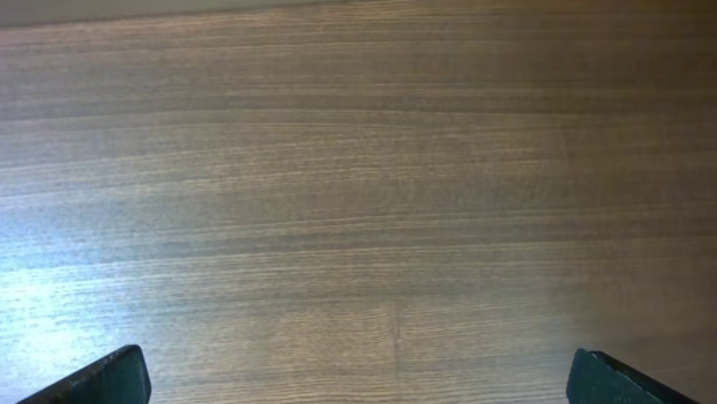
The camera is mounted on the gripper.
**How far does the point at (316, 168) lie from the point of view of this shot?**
Close to 380 millimetres.

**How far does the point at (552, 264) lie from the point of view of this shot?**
Close to 360 millimetres.

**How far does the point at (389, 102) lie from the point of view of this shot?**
Close to 396 millimetres.

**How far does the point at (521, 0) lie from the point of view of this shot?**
Close to 424 millimetres.

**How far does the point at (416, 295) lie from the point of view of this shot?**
Close to 353 millimetres.

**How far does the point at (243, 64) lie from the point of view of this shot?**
Close to 405 millimetres.

